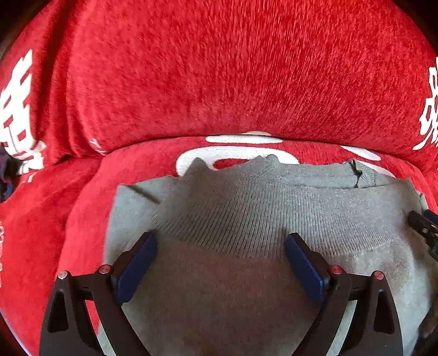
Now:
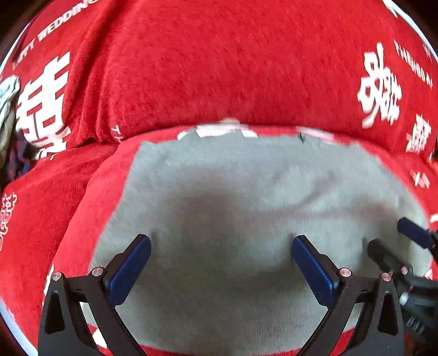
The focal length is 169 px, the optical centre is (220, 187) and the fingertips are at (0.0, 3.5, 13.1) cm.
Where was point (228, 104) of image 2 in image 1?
[257, 112]
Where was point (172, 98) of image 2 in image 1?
[164, 101]
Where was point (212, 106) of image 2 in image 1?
[230, 114]
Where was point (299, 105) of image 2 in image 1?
[360, 123]
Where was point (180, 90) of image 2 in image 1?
[175, 88]
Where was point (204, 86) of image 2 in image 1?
[216, 83]
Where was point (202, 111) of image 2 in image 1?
[215, 120]
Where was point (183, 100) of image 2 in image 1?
[182, 103]
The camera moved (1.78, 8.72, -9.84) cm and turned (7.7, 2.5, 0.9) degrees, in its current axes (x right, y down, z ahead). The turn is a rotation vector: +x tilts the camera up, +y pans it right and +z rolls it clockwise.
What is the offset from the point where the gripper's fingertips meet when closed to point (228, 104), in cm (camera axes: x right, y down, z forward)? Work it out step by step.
Same point in image 1: (257, 112)
Lens distortion: too large to triangulate
Depth ≈ 26.5 cm
Right of the camera ≈ 1.4 cm
Down from the camera ≈ -14.2 cm
Offset = (right, down, depth) - fingertips = (1.4, -14.2, 26.5) - (0.0, 3.5, 13.1) = (1.4, -17.7, 13.4) cm
Is that point where the fingertips would close? no
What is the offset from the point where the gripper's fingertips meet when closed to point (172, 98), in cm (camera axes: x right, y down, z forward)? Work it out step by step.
Same point in image 1: (164, 101)
Lens distortion: too large to triangulate
Depth ≈ 25.2 cm
Right of the camera ≈ -8.2 cm
Down from the camera ≈ -15.1 cm
Offset = (right, down, depth) - fingertips = (-8.2, -15.1, 25.2) - (0.0, 3.5, 13.1) = (-8.2, -18.6, 12.1) cm
Is that point where the fingertips would close? no
